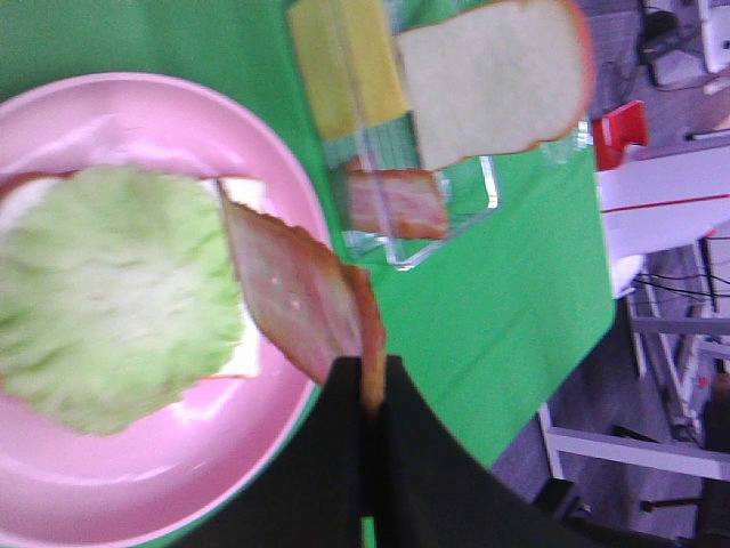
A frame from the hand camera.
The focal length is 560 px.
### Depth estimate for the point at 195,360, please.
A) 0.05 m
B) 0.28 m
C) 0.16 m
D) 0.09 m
B)

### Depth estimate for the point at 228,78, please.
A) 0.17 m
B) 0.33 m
B)

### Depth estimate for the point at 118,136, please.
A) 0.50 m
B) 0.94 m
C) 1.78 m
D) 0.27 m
D)

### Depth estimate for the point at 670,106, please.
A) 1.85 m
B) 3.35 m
B)

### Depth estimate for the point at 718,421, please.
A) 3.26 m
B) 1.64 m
A)

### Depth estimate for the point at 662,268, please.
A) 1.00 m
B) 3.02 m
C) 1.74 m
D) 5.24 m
B)

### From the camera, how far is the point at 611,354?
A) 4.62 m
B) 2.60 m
B)

